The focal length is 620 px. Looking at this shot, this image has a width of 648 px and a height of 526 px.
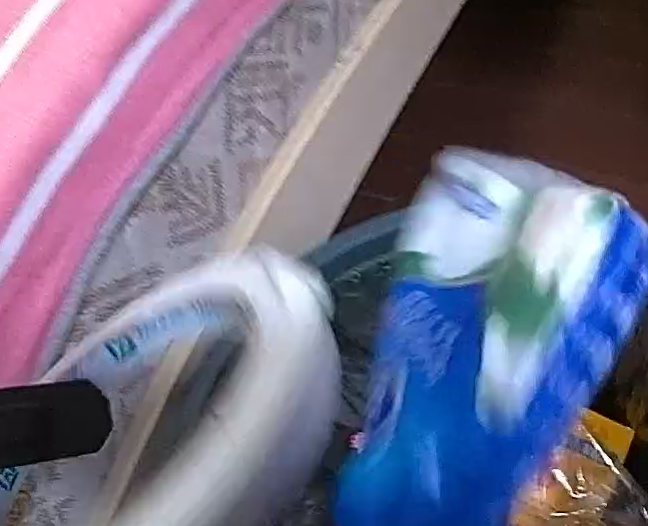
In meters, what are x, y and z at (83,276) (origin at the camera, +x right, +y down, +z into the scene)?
(-0.127, 0.004, 0.310)

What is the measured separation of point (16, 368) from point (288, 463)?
231 millimetres

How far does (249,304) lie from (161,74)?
0.771 ft

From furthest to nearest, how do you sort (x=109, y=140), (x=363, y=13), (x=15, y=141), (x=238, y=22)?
(x=363, y=13) > (x=238, y=22) > (x=109, y=140) > (x=15, y=141)

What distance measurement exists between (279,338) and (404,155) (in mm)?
614

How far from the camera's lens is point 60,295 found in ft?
0.979

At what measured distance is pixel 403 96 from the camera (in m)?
0.510

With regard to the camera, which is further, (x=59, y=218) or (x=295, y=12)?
(x=295, y=12)

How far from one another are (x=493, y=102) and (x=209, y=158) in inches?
17.27

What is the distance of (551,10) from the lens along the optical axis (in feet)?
2.452

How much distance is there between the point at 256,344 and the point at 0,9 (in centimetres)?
27.4

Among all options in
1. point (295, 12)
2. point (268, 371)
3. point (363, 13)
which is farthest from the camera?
point (363, 13)

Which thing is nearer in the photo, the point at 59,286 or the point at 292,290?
the point at 292,290

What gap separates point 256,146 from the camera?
0.405m

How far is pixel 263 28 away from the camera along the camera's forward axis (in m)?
0.378

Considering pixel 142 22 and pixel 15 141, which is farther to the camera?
pixel 142 22

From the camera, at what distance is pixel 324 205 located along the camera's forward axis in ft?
1.493

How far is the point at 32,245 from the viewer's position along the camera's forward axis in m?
0.280

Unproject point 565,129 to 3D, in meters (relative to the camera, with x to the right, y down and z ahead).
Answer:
(0.263, -0.156, 0.642)

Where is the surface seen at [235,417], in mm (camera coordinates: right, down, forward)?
(-16, 27, 106)

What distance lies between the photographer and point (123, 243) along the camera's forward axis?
334 millimetres

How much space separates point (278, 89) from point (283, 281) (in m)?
0.306

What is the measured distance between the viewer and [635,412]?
305mm
